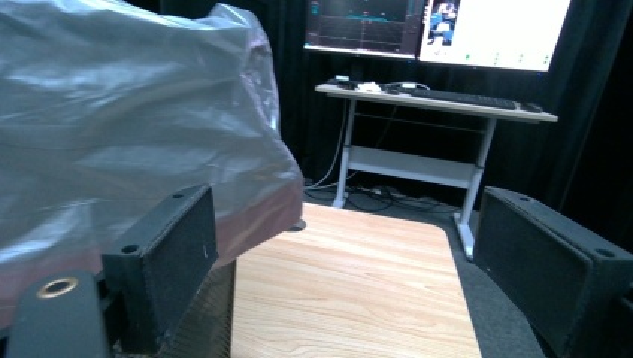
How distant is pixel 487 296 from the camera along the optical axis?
1.383 m

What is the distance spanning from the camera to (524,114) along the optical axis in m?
1.305

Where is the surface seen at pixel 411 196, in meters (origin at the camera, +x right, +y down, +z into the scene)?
(0.647, 0.118, 2.203)

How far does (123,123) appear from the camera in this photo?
0.096m

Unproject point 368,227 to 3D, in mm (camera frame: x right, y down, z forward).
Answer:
(86, 80, 536)

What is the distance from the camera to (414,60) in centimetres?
169.7

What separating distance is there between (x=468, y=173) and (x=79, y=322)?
1961 millimetres

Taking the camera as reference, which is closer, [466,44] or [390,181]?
[466,44]

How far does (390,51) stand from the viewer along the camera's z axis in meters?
1.704

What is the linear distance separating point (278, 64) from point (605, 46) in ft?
5.847

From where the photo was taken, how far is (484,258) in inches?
3.62

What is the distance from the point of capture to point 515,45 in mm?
1470

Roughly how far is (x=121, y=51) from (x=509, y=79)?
207.8cm

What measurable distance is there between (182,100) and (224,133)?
0.065 feet

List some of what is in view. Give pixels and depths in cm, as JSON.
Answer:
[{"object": "desk", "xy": [433, 102], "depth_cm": 138.1}, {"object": "bag", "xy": [135, 134], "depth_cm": 10.1}]

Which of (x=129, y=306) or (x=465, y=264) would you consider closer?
(x=129, y=306)

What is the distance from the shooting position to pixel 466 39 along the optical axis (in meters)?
1.562

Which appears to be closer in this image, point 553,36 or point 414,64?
point 553,36
